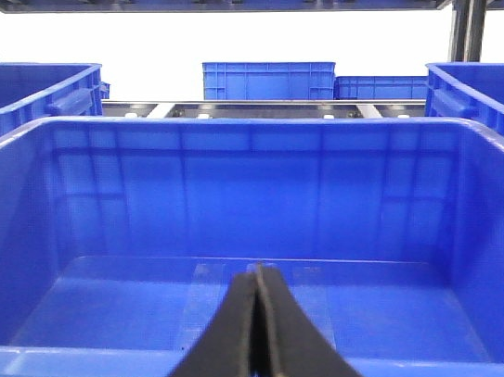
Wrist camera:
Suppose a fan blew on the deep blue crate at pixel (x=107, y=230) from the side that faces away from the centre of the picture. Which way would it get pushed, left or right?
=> Right.
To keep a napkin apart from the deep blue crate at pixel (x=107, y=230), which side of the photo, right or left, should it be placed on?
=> Right.
